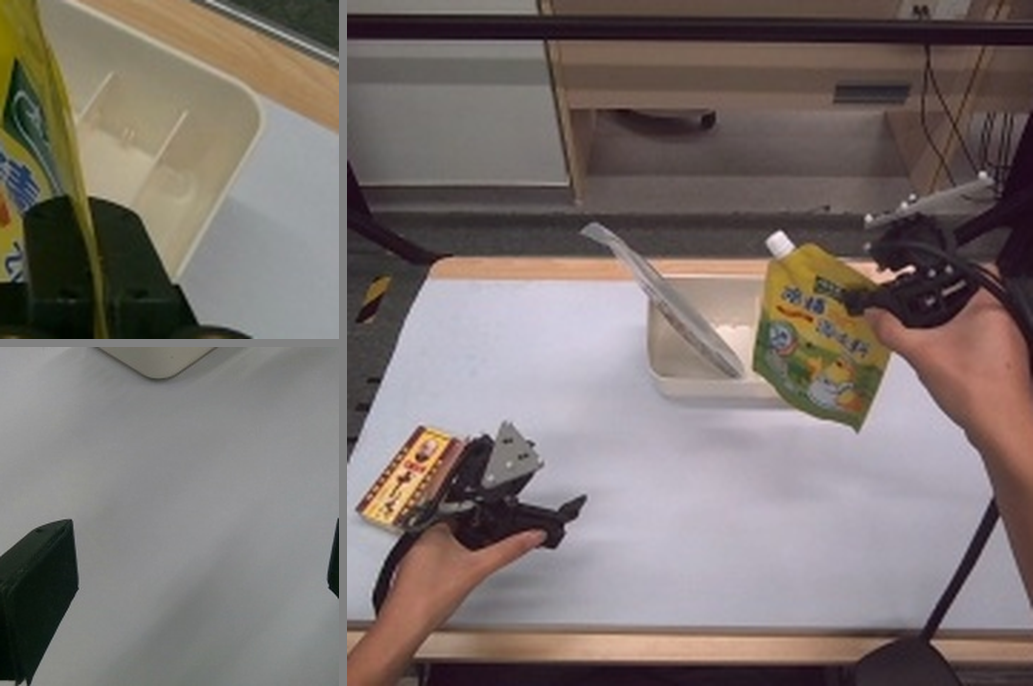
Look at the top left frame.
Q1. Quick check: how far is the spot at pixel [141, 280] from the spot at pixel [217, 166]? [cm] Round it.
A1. 29 cm

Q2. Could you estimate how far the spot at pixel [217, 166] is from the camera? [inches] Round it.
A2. Close to 15 in.

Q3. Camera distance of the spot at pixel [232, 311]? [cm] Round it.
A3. 38 cm or so.

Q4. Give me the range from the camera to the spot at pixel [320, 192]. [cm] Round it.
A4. 44 cm, roughly.

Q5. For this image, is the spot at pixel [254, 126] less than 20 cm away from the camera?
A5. no

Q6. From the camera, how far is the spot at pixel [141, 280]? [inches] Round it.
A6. It's 3 in away.

